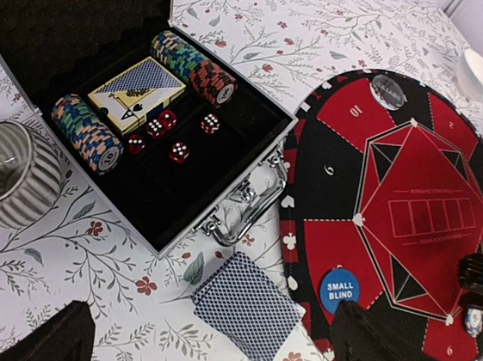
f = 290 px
**Question:** To get the open silver-edged case located at x=223, y=177 onto the blue blind button located at x=339, y=287, is the required image direction down or up?
**Answer:** down

**Question:** Are the robot's fingers to the right of the blue blind button located at x=339, y=287?
**Answer:** no

**Question:** What lateral direction should the gripper take to retreat from the striped grey cup located at x=9, y=172?
**Answer:** right

**Question:** Keeping the open silver-edged case located at x=223, y=177 where it is, which way must the blue blind button located at x=339, y=287 be moved to reach it, right or left?
**Answer:** left

**Question:** On screen, relative to the striped grey cup located at x=9, y=172, is the blue blind button located at x=339, y=287 up or down?
**Answer:** down

